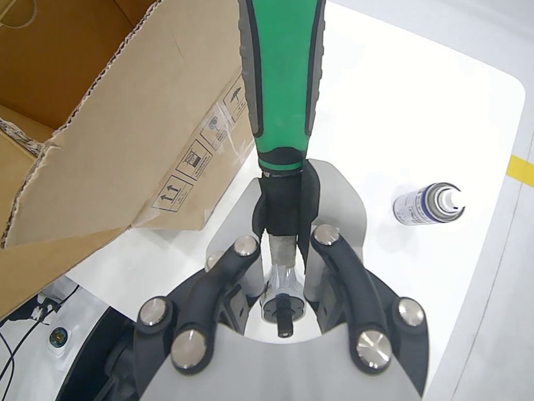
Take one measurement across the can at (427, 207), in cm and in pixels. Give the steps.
Actual size ≈ 4.2 cm
Opposite edges: (423, 187), (432, 224)
Apparent size = √((432 − 423)² + (224 − 187)²) = 38 px
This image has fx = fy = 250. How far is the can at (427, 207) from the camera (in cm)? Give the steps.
Distance = focal length × actual size / apparent size = 250 × 4.2 / 38 = 27.6 cm
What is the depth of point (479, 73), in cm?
39.7
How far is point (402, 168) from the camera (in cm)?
36.8
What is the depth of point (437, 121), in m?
0.381
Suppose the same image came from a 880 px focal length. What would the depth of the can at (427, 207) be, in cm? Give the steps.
Distance = focal length × actual size / apparent size = 880 × 4.2 / 38 = 97.3 cm
